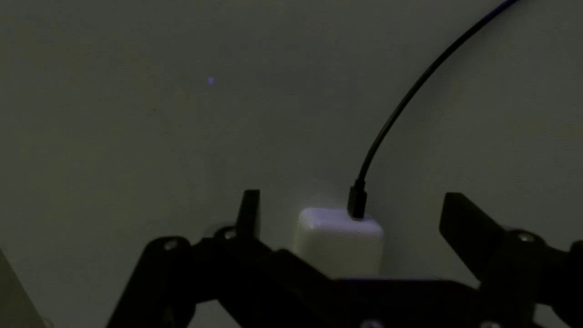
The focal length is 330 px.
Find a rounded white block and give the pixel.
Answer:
(339, 241)

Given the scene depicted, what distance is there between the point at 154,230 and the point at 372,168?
129mm

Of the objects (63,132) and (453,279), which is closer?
(63,132)

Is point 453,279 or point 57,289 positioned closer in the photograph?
point 57,289

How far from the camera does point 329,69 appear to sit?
0.590ft

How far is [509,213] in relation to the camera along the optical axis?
21.1 centimetres

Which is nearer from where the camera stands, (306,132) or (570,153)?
(306,132)

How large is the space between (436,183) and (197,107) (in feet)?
0.476

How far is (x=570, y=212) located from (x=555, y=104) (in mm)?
72

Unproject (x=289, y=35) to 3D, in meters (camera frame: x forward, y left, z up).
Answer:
(0.174, 0.002, 0.068)

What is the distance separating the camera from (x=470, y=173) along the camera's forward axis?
0.202 meters

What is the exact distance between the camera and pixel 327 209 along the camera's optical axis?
0.636ft

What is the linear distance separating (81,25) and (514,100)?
0.776 ft

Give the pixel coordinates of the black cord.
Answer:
[402,105]

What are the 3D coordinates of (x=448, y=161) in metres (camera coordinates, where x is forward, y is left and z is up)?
(0.199, -0.092, 0.002)

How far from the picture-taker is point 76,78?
0.167m

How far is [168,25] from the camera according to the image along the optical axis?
167 millimetres

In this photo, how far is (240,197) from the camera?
19.0 centimetres

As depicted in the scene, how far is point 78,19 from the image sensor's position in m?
0.162
